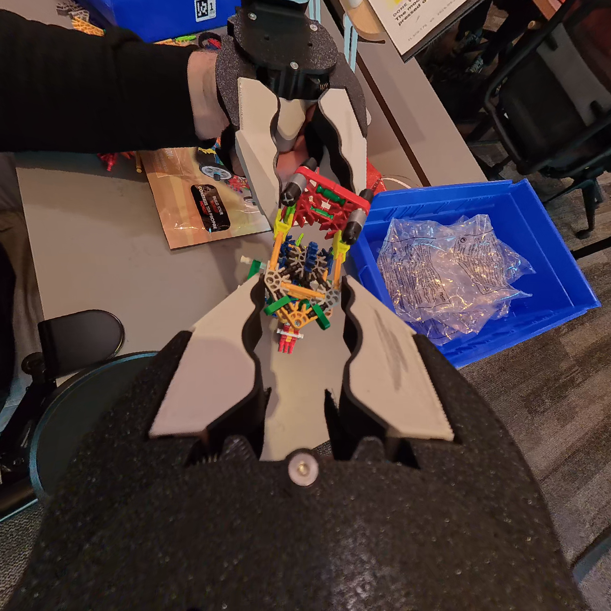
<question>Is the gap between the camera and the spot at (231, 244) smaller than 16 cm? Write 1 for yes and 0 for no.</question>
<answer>0</answer>
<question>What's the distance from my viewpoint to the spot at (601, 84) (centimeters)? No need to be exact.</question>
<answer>Somewhere near 88 cm.</answer>
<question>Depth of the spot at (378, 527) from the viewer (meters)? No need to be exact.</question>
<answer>The depth is 0.04 m.</answer>
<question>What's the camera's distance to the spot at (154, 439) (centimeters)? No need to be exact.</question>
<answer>Around 6 cm.</answer>
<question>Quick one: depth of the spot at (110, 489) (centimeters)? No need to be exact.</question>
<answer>Somewhere near 5 cm.</answer>
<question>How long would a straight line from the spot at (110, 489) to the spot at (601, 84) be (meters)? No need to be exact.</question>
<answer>My estimate is 1.57 m.</answer>
